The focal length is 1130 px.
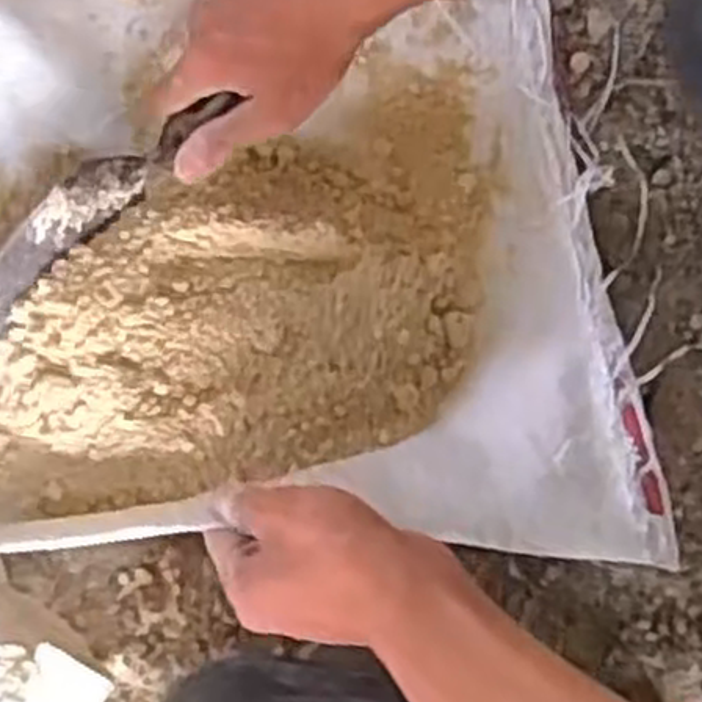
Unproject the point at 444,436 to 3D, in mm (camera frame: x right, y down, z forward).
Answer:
(47, 42, 599)

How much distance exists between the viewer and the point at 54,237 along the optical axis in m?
0.561

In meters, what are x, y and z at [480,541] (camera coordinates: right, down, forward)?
(0.058, 0.085, 0.548)

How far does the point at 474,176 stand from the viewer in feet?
2.069

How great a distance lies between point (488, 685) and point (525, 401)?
0.730 feet

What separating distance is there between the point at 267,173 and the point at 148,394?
13.7 centimetres

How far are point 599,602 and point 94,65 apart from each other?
392mm

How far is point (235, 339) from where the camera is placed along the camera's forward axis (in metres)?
0.580

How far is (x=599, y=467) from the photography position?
1.885 ft

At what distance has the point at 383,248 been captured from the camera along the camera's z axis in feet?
1.945

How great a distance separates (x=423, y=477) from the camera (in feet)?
1.889

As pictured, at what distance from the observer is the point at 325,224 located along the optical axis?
589 mm

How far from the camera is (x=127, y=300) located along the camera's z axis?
568 mm

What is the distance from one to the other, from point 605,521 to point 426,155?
0.214 m

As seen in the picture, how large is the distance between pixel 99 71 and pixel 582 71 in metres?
0.276

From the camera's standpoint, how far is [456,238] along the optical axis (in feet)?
2.063

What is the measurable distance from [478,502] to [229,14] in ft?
0.858

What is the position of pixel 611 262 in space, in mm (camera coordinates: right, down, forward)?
(142, -50, 634)
